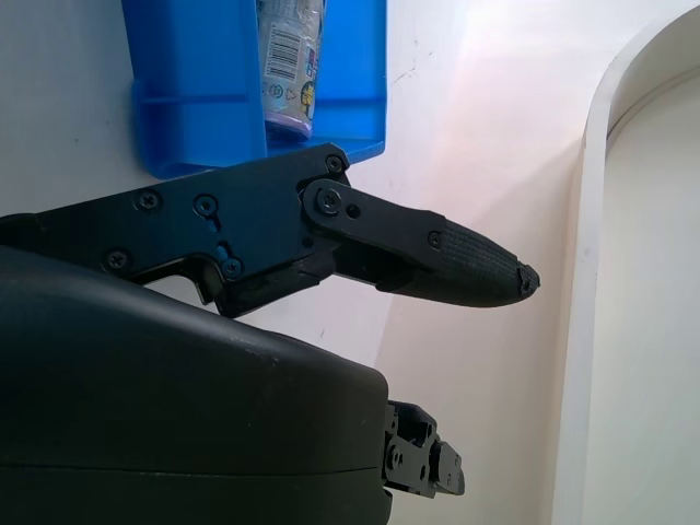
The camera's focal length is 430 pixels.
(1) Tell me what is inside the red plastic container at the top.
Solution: The plastic container at the top is blue, not red, and it holds a cylindrical item with a barcode.
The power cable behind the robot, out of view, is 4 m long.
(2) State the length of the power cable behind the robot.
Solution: The power cable is 4 m long.
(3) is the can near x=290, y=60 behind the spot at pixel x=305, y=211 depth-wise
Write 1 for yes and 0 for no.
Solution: 1
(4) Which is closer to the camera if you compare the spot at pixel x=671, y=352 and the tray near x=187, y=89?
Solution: The tray near x=187, y=89
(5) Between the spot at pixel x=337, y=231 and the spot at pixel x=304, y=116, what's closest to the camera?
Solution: The spot at pixel x=337, y=231
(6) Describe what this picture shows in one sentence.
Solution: A black robotic gripper reaches over a pale surface, with a blue plastic container holding a wrapped cylindrical item above it and a white curved-edged object on the right.
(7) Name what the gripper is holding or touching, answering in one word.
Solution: Nothing
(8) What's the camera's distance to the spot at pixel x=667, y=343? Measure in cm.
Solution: ~48.7 centimeters
